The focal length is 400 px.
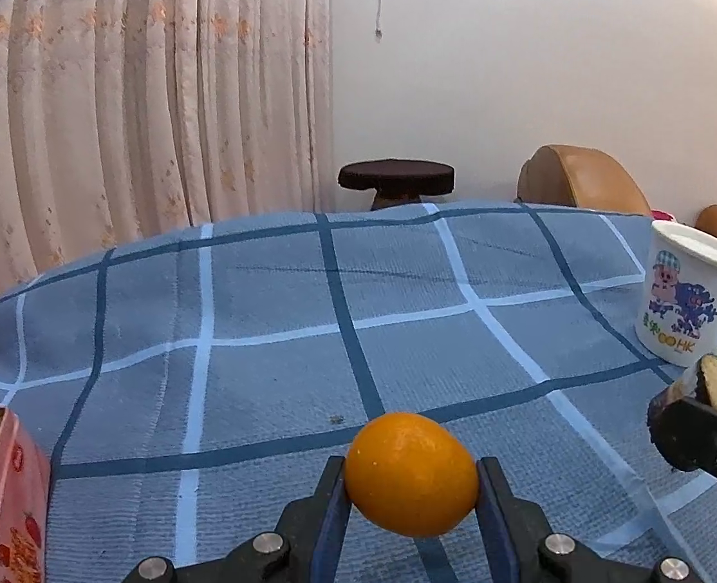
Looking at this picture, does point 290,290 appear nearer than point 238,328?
No

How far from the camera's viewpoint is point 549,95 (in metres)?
2.007

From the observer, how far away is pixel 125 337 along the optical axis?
28.3 cm

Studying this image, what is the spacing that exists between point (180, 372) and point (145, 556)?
135 millimetres

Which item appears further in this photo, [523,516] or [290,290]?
[290,290]

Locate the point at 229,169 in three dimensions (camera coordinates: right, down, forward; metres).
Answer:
(-0.562, -0.540, 1.604)

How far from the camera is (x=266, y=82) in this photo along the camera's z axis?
179.4 cm

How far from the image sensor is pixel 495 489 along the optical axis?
0.088 m

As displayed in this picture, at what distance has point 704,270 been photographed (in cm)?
19.5

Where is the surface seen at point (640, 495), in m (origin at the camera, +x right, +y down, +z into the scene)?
(0.134, 0.093, 0.134)

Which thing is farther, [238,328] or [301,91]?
[301,91]

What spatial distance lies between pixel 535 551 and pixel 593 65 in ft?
8.708

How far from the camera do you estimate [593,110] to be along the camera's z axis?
1.940 metres

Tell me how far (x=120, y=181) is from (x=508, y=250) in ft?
3.963

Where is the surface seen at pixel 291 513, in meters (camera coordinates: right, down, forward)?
(-0.018, 0.052, 0.084)

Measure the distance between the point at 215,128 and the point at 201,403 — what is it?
5.047 feet

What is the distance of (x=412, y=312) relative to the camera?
300mm

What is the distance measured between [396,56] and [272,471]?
256.7cm

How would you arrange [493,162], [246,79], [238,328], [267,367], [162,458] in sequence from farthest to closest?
[493,162] > [246,79] > [238,328] > [267,367] > [162,458]

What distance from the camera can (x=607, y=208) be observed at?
1.064 meters

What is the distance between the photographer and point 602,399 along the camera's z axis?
0.203 metres

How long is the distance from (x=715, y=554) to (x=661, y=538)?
3.6 cm

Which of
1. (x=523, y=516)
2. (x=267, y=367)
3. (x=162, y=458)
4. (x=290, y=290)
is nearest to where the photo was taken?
(x=523, y=516)
